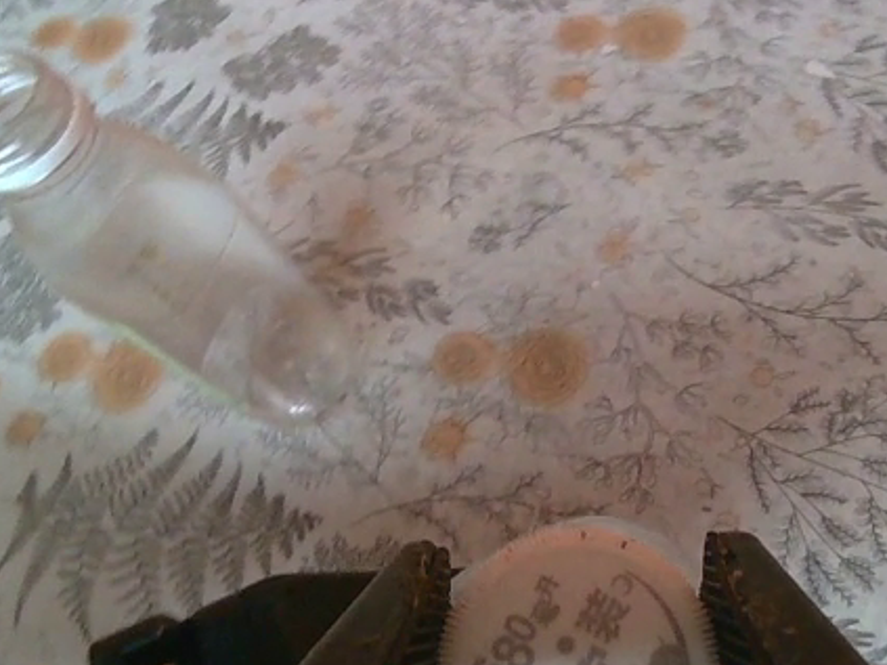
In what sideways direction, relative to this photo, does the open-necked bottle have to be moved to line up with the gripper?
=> Right
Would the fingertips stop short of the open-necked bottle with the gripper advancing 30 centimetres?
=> No
